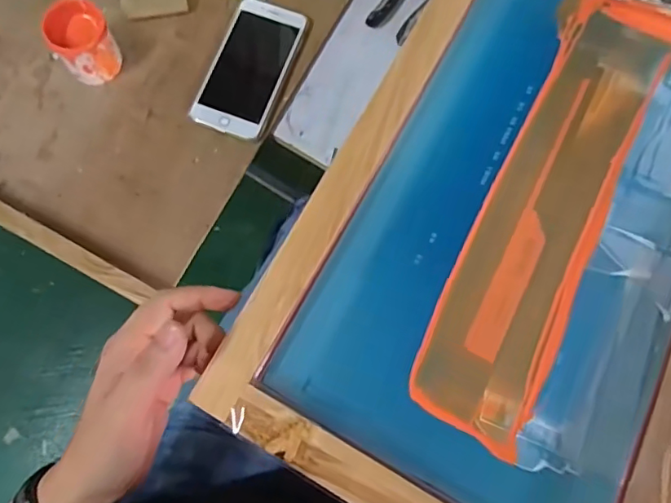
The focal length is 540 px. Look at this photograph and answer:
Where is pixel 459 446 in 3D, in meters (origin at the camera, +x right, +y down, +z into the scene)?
(0.080, 0.128, 0.376)

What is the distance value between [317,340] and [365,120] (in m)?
0.165

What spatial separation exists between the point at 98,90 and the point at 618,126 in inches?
19.04

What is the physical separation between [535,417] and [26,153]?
50.4cm

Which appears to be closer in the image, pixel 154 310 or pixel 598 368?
pixel 154 310

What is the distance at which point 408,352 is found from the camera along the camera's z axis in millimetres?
387

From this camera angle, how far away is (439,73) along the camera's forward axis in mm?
444

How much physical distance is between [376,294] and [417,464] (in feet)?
0.376

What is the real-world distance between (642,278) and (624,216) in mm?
48

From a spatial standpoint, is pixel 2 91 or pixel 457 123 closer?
pixel 457 123

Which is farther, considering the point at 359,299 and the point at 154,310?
the point at 359,299

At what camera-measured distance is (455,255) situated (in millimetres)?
408

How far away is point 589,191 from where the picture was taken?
430 mm

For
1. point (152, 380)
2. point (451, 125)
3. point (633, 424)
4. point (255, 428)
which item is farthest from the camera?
point (451, 125)

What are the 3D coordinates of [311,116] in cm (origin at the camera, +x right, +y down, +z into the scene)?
(-2.7, -14.3, 56.1)

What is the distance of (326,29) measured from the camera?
57.9 cm

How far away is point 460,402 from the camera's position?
1.254 ft

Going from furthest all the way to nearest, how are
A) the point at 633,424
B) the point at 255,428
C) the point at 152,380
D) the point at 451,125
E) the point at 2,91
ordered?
1. the point at 2,91
2. the point at 451,125
3. the point at 633,424
4. the point at 255,428
5. the point at 152,380

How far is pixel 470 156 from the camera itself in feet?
1.408

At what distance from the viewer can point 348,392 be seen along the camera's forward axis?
1.239 feet

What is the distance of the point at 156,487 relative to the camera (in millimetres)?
509

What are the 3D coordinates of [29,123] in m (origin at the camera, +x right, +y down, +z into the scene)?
(-0.312, -0.131, 0.516)

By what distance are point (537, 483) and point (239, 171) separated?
14.23 inches
